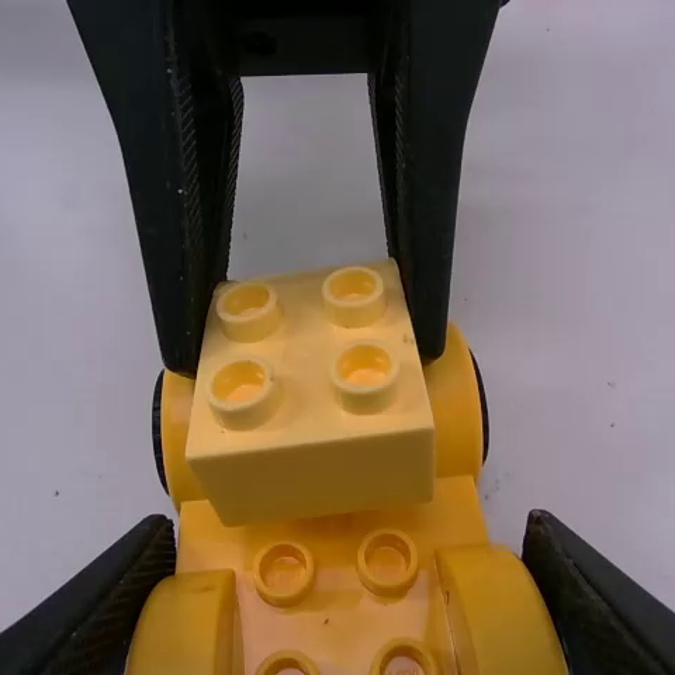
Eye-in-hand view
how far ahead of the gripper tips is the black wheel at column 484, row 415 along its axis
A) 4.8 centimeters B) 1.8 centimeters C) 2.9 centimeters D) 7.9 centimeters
B)

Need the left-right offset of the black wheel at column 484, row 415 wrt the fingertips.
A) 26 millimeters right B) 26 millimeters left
A)

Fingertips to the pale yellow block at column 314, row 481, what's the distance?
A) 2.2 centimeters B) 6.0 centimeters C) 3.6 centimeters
A)

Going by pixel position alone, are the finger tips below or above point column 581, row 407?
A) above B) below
B)

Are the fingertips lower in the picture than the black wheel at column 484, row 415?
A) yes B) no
A)

